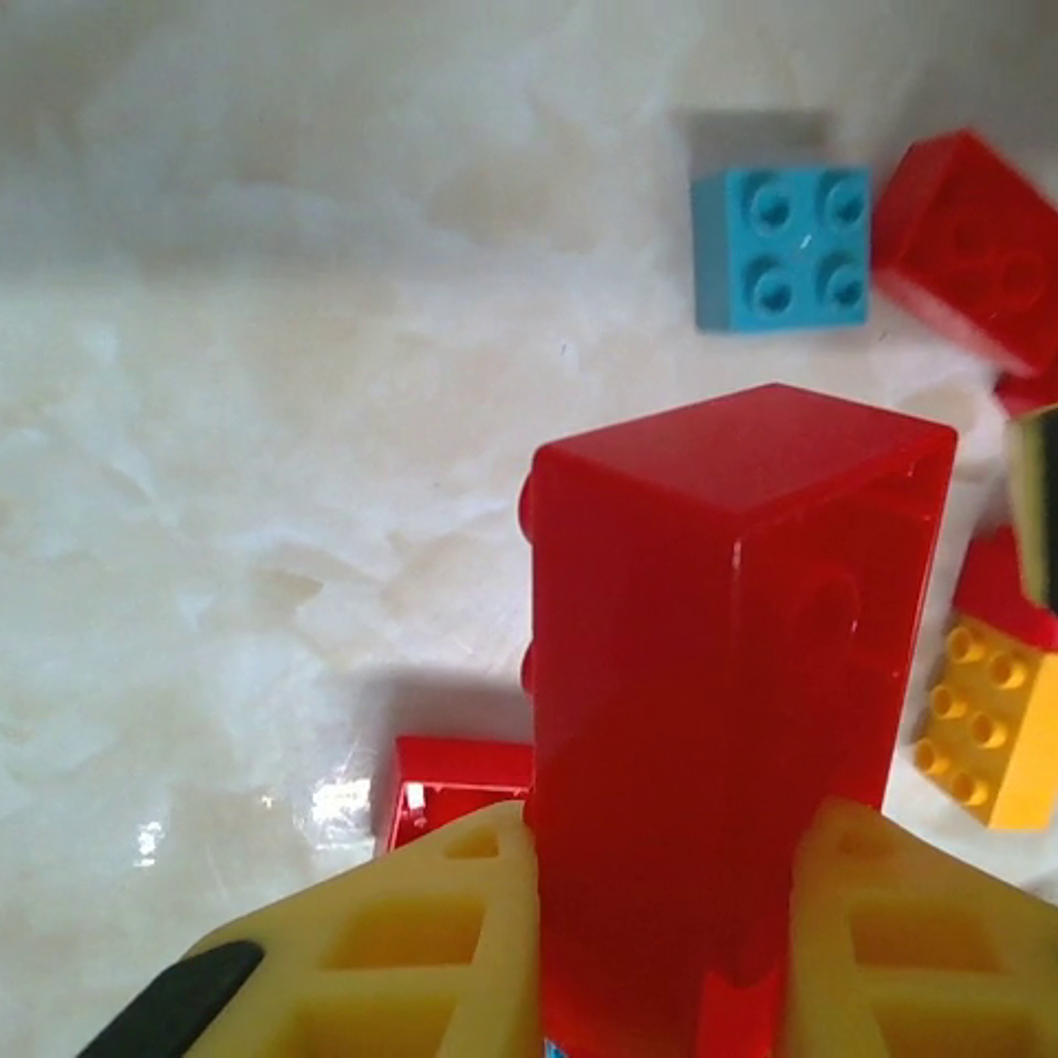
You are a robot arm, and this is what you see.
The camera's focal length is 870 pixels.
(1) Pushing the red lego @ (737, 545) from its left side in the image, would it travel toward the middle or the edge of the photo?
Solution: The edge.
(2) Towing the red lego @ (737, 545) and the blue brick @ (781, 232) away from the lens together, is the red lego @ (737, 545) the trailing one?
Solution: Yes.
